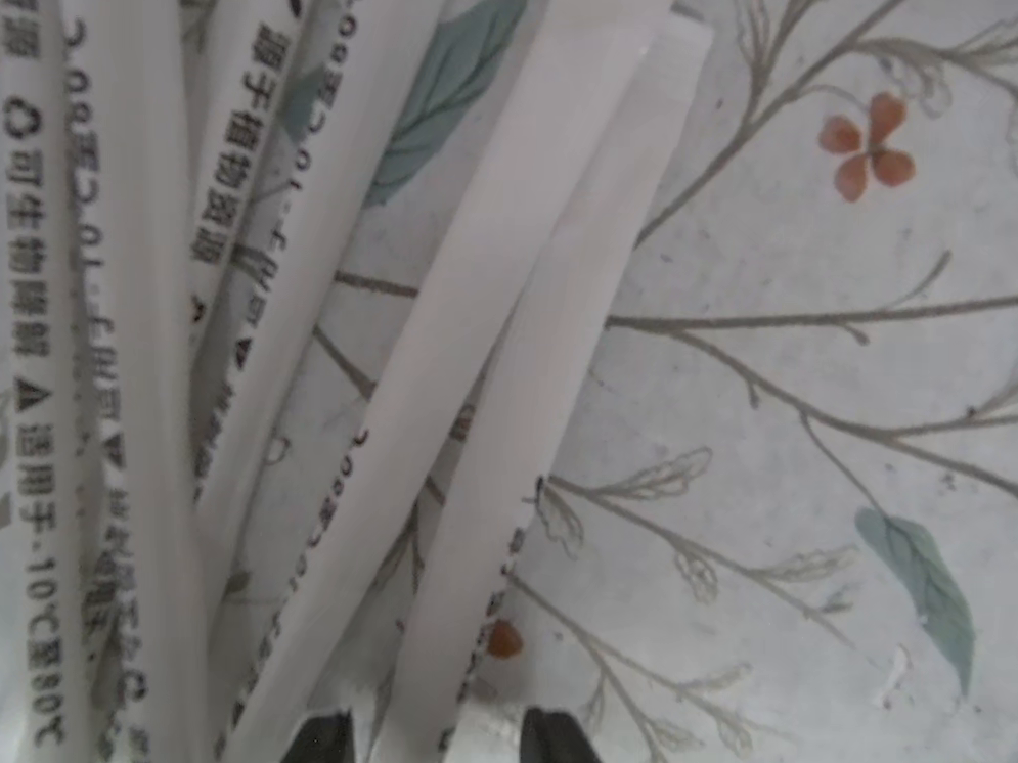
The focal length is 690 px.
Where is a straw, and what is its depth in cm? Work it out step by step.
Position in the image: (547, 345)
Edges: (454, 475), (534, 505)
Span in the image = √((534 − 454)² + (505 − 475)²) = 85 px
True span ≈ 1.2 cm
Depth = focal length × true span / span in the image = 690 × 1.2 / 85 = 9.7 cm
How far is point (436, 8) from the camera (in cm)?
8.0
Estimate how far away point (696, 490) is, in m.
0.095
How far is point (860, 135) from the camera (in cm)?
8.5
